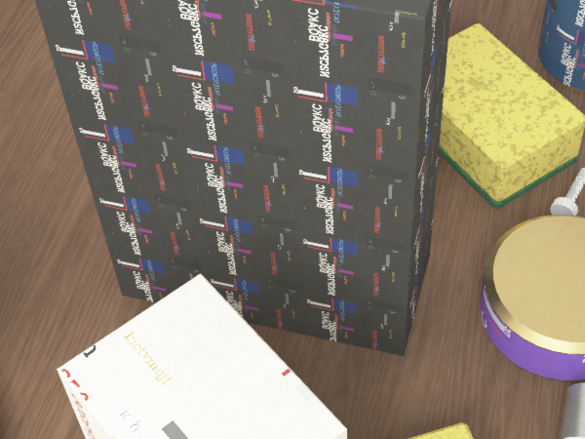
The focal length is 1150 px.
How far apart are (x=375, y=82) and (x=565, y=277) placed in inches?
7.55

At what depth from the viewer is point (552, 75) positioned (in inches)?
27.64

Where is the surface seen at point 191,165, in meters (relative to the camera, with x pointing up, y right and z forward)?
(0.024, -0.045, 0.514)

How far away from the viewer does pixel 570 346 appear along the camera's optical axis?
1.821ft

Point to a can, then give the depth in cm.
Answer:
[565, 297], 57.0 cm

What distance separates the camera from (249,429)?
39.7 cm

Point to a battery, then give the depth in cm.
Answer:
(583,426), 54.3 cm

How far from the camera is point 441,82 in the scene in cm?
50.7

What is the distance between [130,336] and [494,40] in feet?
1.12

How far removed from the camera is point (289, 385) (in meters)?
0.41

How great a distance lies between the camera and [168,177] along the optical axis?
1.726ft

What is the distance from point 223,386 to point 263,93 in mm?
123

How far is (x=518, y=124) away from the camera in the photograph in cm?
63.5

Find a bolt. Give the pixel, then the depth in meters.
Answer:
(571, 196), 0.640 meters

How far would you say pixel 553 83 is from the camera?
706 mm

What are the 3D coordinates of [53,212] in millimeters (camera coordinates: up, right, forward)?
(4, -137, 662)
